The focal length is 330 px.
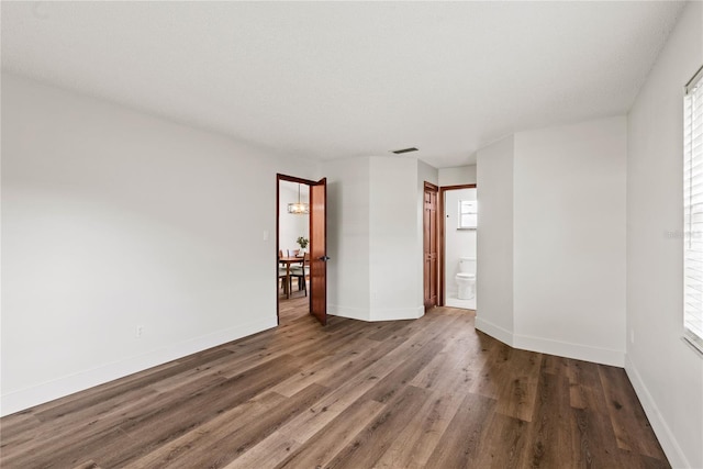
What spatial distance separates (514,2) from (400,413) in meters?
2.63

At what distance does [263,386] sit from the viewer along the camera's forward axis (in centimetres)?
282

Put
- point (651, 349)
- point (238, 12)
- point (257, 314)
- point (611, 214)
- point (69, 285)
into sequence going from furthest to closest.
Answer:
point (257, 314), point (611, 214), point (69, 285), point (651, 349), point (238, 12)

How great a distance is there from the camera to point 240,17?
1789 mm

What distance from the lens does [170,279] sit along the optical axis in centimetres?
344

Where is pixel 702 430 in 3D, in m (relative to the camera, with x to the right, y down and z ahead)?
(1.61, 0.90, 1.50)

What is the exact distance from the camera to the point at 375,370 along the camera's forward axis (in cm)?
314

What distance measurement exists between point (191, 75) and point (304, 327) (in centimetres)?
332

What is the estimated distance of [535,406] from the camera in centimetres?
246

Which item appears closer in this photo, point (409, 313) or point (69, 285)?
point (69, 285)

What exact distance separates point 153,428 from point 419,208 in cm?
414

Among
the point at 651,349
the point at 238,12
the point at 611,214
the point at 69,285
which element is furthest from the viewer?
the point at 611,214

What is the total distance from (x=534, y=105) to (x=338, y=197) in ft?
9.80

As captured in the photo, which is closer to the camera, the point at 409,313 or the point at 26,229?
the point at 26,229

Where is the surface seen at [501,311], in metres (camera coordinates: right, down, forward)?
(1.84, 0.94, 4.00)

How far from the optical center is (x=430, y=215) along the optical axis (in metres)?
5.62

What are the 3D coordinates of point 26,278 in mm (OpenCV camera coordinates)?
(-2482, 336, 2498)

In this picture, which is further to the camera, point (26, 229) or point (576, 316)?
point (576, 316)

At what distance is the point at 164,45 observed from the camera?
6.75 feet

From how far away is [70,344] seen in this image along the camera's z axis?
8.91ft

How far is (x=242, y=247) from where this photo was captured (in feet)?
13.8

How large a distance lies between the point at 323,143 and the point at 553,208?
2786 millimetres

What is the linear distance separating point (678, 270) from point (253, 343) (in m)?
3.83
